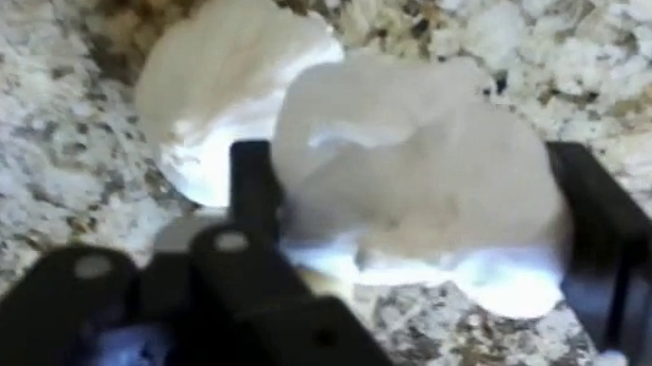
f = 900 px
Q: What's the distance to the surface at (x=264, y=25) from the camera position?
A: Maybe 23.1 cm.
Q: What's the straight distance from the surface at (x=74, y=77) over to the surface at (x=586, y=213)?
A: About 16.8 cm, straight-line.
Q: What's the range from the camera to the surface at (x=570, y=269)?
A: 15.6 cm.
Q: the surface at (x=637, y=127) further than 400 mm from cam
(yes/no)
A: No
